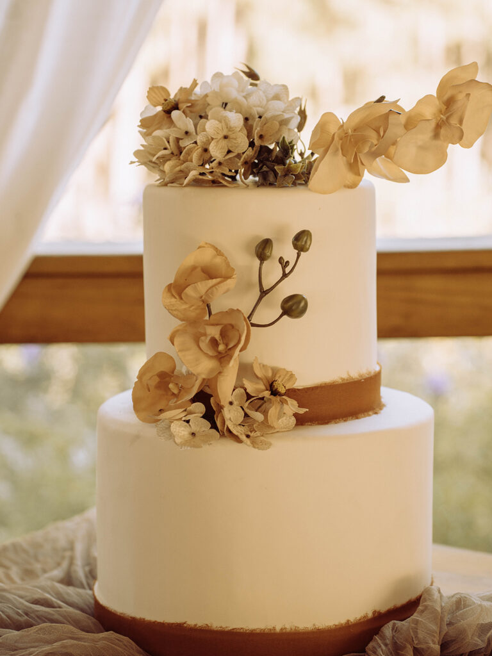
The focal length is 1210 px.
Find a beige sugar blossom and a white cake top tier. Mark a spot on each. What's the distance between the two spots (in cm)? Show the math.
Beige sugar blossom: pixel (356, 147), depth: about 84.5 cm
White cake top tier: pixel (312, 275), depth: about 87.4 cm
Difference in the image plane: about 9.3 cm
Depth difference = 87.4 - 84.5 = 2.9 cm
Total distance = sqrt(difference in the image plane^2 + depth difference^2) = sqrt(9.3^2 + 2.9^2) = 9.7 cm
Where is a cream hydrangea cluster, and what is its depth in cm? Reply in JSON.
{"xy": [221, 132], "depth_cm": 85.7}
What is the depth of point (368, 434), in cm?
87.6
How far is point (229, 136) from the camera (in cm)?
85.8
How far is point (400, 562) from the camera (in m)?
0.902
